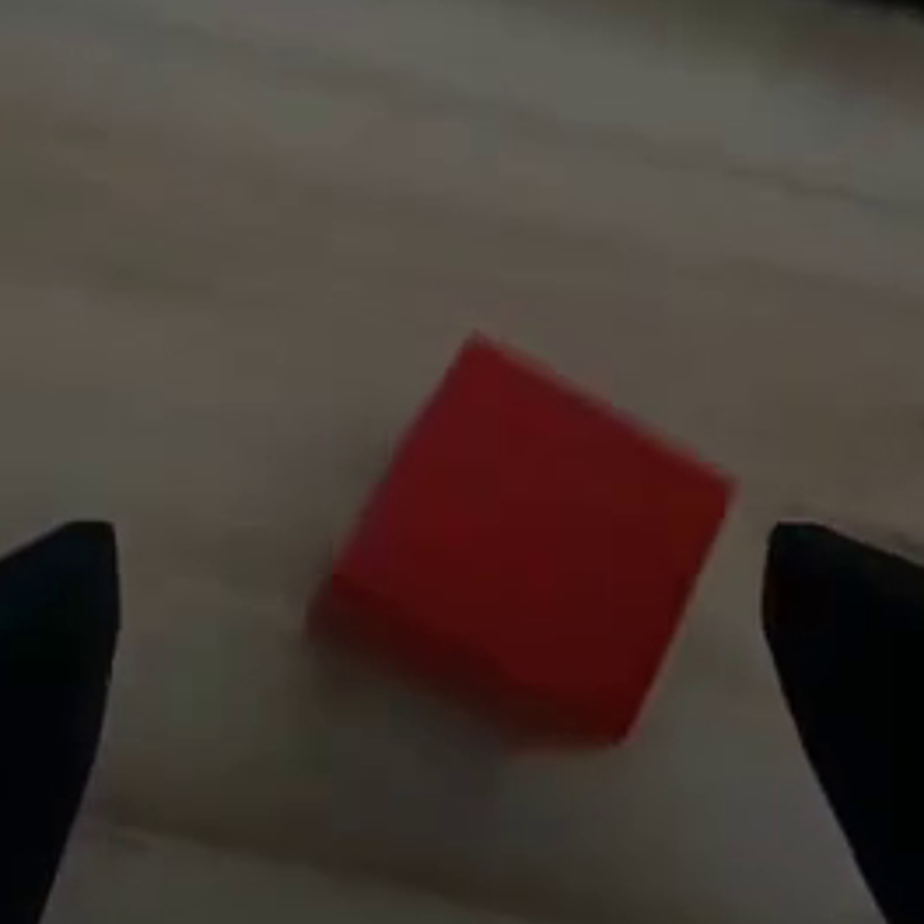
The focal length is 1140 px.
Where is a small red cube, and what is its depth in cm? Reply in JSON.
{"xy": [526, 547], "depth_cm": 11.0}
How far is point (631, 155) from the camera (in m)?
0.161
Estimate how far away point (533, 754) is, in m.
0.134
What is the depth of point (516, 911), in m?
0.128
